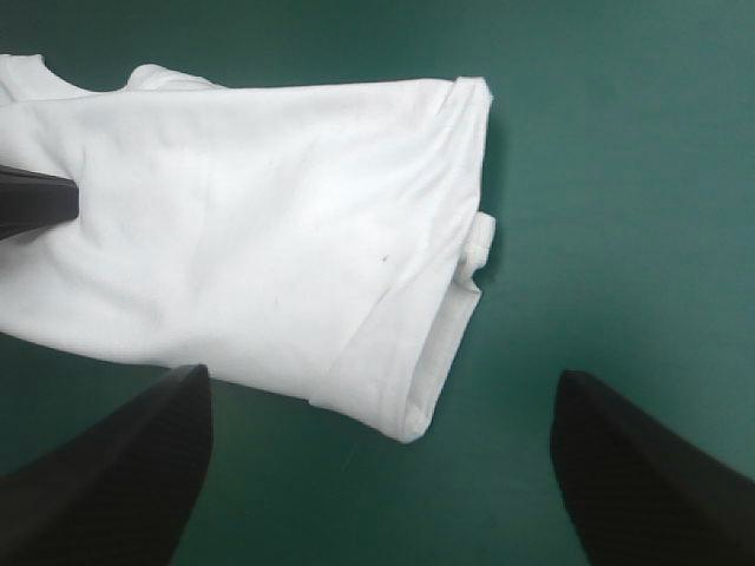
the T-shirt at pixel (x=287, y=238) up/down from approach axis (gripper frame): Down 2.1cm
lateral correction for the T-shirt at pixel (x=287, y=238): Left
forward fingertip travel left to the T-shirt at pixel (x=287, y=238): 16.9cm
